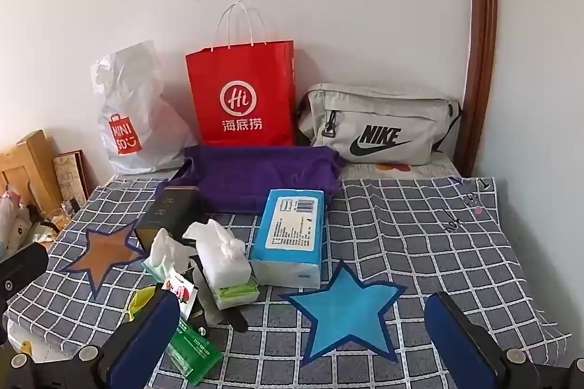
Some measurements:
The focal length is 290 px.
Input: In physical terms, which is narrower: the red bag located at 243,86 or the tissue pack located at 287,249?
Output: the tissue pack
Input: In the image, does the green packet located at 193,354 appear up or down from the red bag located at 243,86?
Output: down
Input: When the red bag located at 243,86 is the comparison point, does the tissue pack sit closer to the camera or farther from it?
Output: closer
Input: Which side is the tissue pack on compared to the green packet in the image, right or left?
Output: right
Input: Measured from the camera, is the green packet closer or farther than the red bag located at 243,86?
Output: closer
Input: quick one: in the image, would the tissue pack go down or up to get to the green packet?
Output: down
